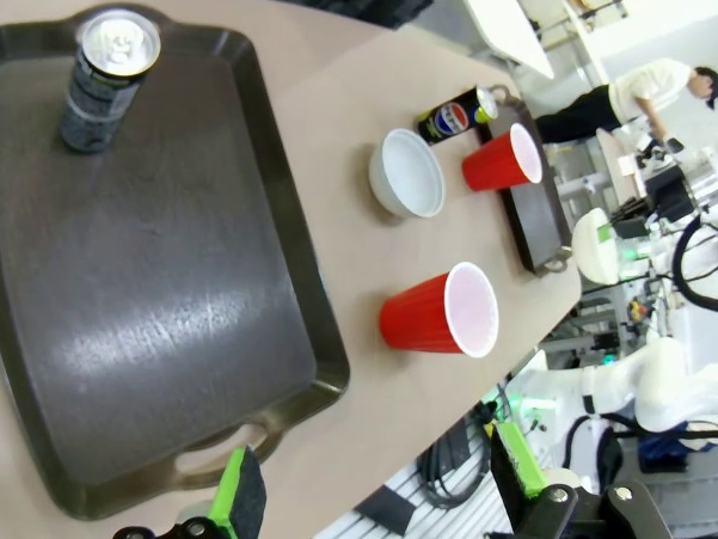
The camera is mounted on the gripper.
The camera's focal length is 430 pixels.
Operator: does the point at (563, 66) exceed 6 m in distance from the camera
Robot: no
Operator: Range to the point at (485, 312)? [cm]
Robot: 47.0
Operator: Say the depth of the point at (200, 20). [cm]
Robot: 39.5
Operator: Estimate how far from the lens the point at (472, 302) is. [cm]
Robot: 47.3
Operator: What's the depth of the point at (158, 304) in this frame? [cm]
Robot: 32.2
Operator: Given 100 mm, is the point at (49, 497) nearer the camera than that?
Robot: no
